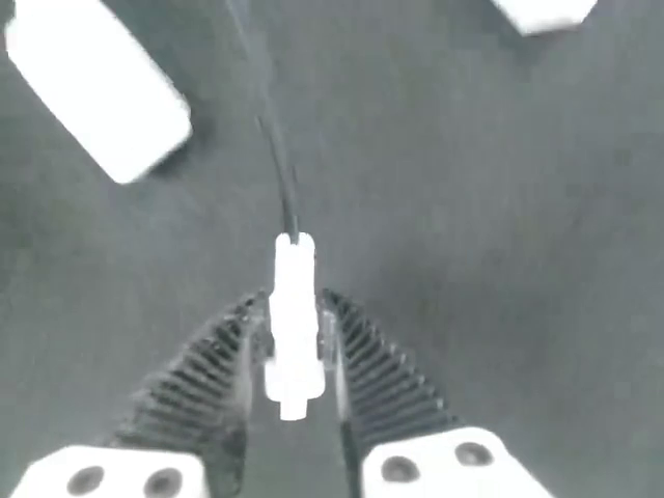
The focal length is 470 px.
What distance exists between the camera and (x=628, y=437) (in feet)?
0.733

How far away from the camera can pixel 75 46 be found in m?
0.142

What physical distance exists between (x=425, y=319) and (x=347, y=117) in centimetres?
8.8

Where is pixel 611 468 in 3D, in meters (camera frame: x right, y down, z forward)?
(0.140, 0.111, 0.229)

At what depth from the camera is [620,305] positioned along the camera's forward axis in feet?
0.653

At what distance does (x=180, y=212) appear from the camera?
17.3cm

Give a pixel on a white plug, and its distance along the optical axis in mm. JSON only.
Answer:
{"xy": [293, 271], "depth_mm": 125}

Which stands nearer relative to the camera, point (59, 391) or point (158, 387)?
point (158, 387)

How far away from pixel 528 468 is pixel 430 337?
9.0cm

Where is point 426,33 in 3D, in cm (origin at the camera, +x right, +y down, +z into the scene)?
(3.4, -6.9, 15.8)

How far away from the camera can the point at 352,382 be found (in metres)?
0.096

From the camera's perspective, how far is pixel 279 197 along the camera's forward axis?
0.173m

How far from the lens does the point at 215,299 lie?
0.185m

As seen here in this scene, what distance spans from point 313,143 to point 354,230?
0.036m

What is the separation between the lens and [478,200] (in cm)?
17.9

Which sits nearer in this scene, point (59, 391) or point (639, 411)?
point (59, 391)

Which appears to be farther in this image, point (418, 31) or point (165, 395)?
point (418, 31)

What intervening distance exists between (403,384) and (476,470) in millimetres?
23
